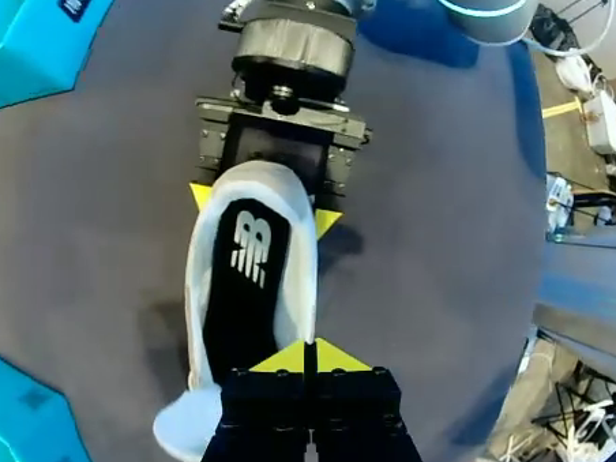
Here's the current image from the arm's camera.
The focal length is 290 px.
I'm trying to figure out if the black insole near column 247, row 293 or the point at column 553, row 231 is closer to the camera. Which? The black insole near column 247, row 293.
Okay, the point at column 121, row 237 versus the point at column 461, row 371: which one's closer to the camera? The point at column 121, row 237.
I'm wondering how far the point at column 438, row 308 is from the black insole near column 247, row 293. 20.4 cm.
what is distance of the point at column 135, row 420 to the camera 25.4 cm.
At what distance from the camera does the point at column 130, row 134 appear? 24.9 cm.
